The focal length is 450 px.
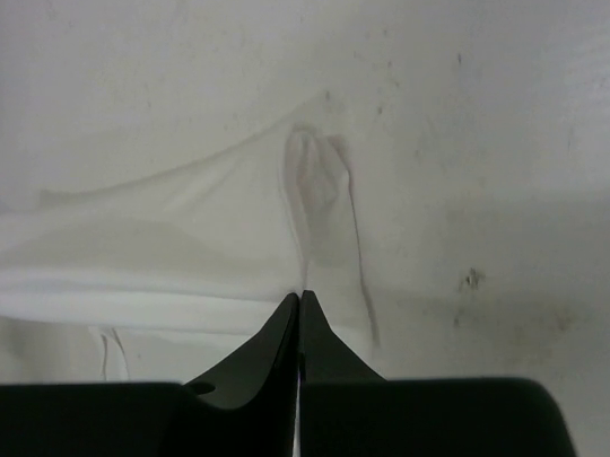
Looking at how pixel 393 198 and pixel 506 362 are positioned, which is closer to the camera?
pixel 506 362

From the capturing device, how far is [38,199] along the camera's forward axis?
412 millimetres

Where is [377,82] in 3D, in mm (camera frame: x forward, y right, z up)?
(178, 29, 58)

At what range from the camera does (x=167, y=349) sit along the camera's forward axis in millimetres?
305

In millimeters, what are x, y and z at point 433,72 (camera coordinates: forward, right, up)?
(163, 47, 57)

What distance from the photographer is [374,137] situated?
0.182m

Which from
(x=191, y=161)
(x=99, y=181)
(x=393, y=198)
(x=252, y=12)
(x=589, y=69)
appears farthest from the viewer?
(x=99, y=181)

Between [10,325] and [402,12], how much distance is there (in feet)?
1.830

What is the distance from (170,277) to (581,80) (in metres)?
0.218

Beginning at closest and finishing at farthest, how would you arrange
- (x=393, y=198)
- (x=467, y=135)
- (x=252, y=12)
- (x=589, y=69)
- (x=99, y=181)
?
(x=589, y=69), (x=467, y=135), (x=393, y=198), (x=252, y=12), (x=99, y=181)

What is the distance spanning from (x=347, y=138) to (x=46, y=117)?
0.304 metres

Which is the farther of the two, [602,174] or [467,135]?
[467,135]

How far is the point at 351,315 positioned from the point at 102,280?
0.176 m

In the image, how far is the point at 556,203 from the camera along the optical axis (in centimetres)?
14.2

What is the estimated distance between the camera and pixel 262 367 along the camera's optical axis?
0.086m

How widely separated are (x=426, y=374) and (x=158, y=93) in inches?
8.56

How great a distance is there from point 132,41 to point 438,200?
22.1 cm

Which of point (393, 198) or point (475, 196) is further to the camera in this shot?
point (393, 198)

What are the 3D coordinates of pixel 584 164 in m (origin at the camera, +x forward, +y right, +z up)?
(0.136, 0.087, 0.020)

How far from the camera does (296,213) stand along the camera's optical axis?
0.680ft

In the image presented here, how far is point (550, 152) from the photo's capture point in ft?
0.464

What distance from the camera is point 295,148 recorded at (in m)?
0.206

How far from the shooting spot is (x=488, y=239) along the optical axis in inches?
6.20
